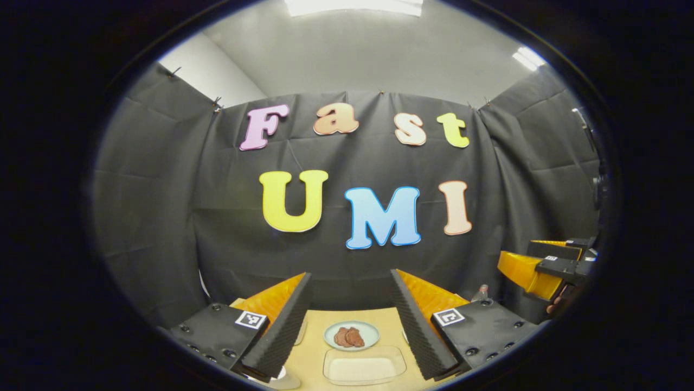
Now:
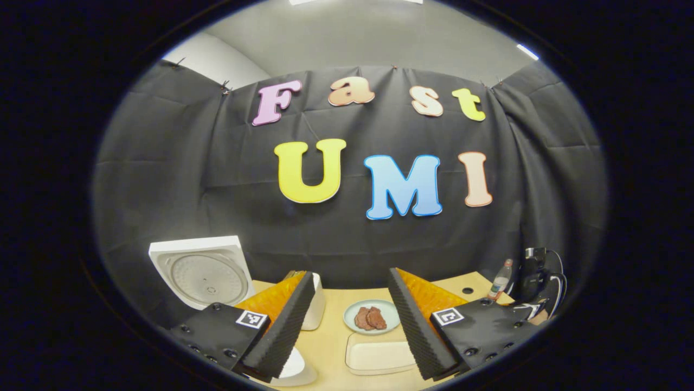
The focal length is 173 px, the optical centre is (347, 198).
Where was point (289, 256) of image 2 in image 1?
[272, 278]
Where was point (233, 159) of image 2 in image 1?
[220, 182]
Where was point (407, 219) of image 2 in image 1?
[386, 248]
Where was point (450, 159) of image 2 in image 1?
[430, 190]
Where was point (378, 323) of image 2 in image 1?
[356, 341]
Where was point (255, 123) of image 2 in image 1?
[242, 147]
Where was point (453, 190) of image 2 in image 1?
[432, 220]
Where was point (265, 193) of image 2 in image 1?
[250, 219]
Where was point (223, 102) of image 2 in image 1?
[213, 120]
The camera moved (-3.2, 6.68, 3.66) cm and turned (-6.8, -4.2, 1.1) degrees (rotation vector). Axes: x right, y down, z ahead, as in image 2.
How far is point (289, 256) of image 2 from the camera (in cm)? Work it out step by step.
Match in image 1: (272, 278)
Lens distortion: too large to triangulate
Estimated depth ≈ 82.1 cm
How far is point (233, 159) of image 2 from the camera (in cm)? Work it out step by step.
Match in image 1: (220, 182)
Lens distortion: too large to triangulate
Estimated depth ≈ 83.0 cm
